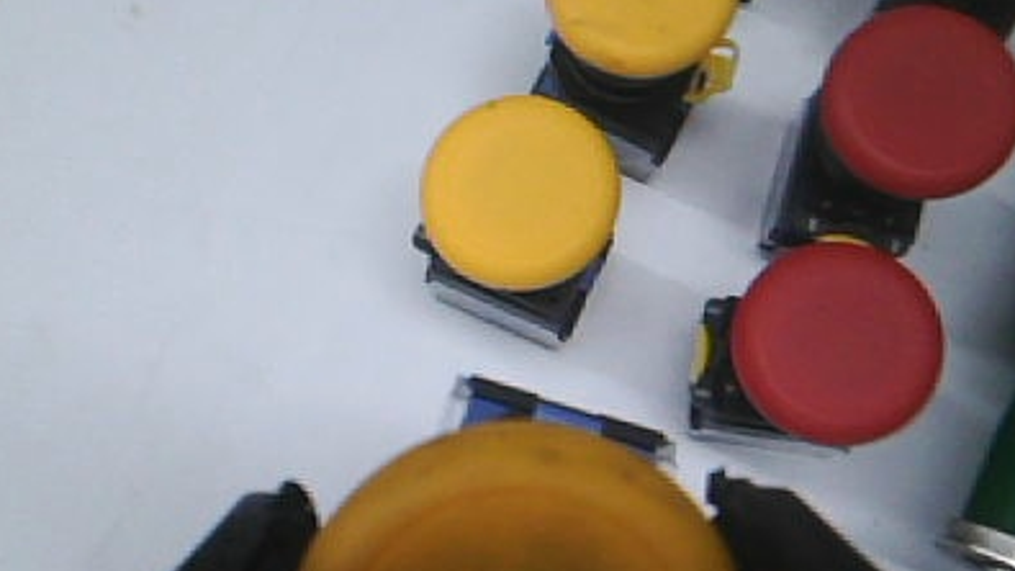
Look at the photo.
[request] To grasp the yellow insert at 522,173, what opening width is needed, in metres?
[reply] 0.037 m, roughly.
